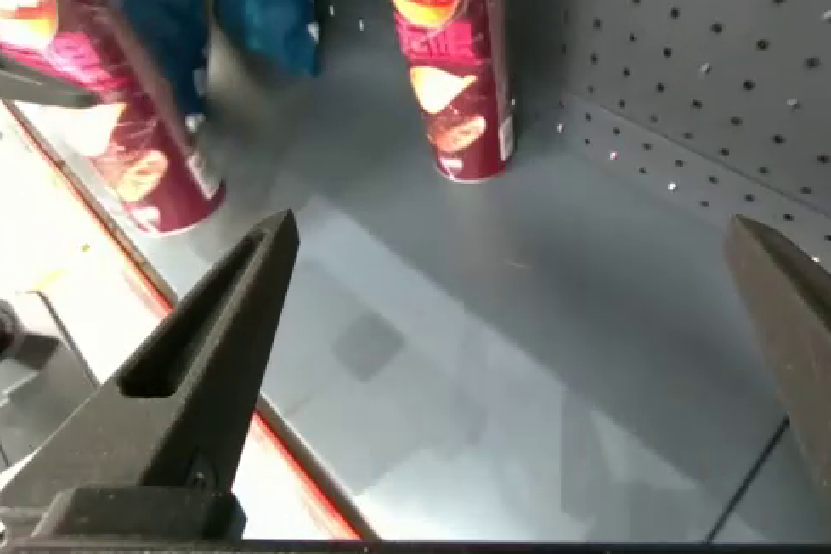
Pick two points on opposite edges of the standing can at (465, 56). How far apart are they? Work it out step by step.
True size ≈ 6.3 cm
Endpoints: (407, 65), (505, 51)
Size in the image = sqrt((505 - 407)^2 + (65 - 51)^2) = 99 px
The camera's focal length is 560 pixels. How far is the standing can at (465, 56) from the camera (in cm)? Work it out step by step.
Depth = focal length * true size / size in the image = 560 * 6.3 / 99 = 35.6 cm
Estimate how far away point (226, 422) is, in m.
0.09
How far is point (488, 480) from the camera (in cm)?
31.8
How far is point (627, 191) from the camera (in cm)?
40.9
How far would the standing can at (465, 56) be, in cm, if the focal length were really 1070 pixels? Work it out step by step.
Depth = focal length * true size / size in the image = 1070 * 6.3 / 99 = 68.1 cm
